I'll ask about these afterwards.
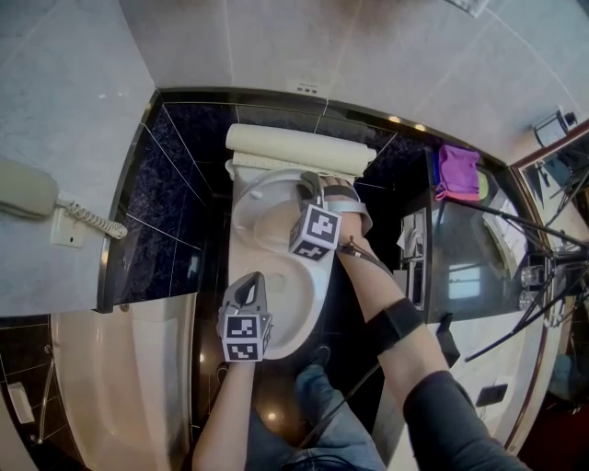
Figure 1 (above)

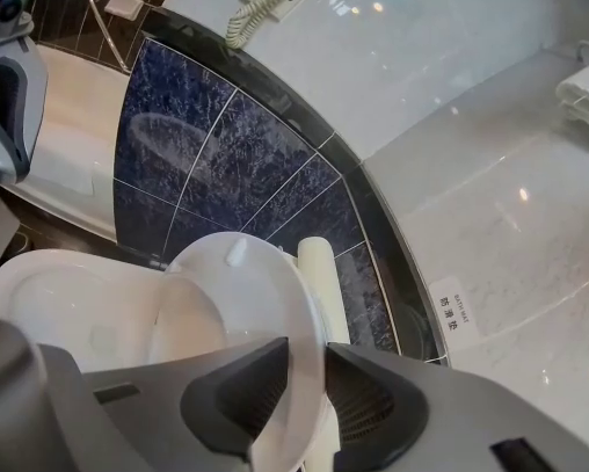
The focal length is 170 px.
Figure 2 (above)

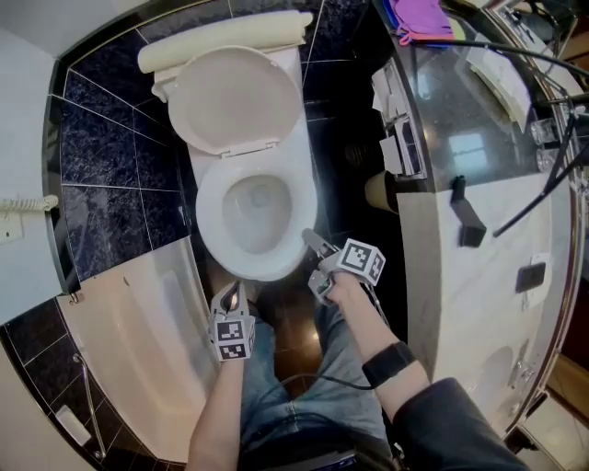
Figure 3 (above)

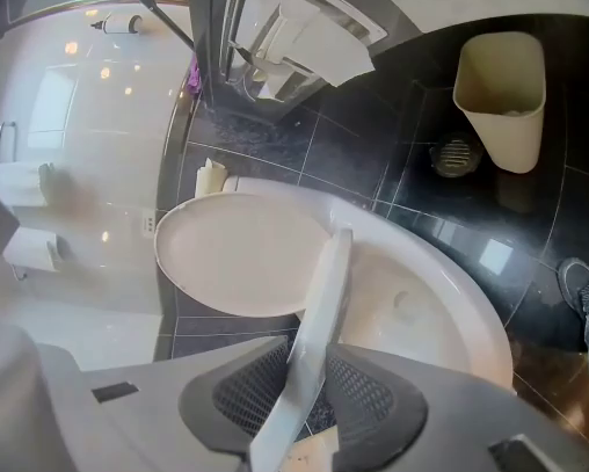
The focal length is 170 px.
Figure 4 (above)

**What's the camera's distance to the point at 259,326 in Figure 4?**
about 75.9 cm

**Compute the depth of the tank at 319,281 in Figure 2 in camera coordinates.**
about 30.4 cm

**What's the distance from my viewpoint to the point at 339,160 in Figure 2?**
about 43.8 cm

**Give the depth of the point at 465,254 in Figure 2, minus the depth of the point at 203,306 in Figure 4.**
-50.7 cm

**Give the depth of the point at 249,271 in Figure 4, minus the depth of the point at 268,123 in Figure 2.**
9.4 cm

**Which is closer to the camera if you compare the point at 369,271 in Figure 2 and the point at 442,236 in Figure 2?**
the point at 442,236 in Figure 2

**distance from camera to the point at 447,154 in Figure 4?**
about 50.0 cm

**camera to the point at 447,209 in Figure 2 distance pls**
about 23.1 cm

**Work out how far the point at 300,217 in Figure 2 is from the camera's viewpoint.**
about 56.6 cm

